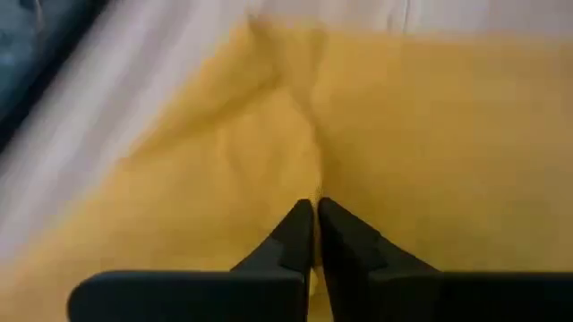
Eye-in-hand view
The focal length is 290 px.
hey which is further back, the napkin near (312,170) or the point at (235,275)

the napkin near (312,170)

Checking: how far is the point at (389,123) from my camera right now (centimetres)? No need to be exact.

approximately 15 cm

If I'm looking through this camera, how far away is the point at (297,184) (centimetres)? No need to be exact.

approximately 15 cm

Give me the depth of the point at (136,240). Measure in centimetres. No need to be exact.

approximately 15 cm

Depth estimate for the point at (536,20), please. Measure in centimetres. No need to be exact.

approximately 16 cm

how far away is the point at (340,167) from the camera in this shot
Measure in centimetres. No need to be exact.

approximately 15 cm

At what distance from the camera does the point at (239,238) appear (centimetres)? No need to be exact.

approximately 14 cm

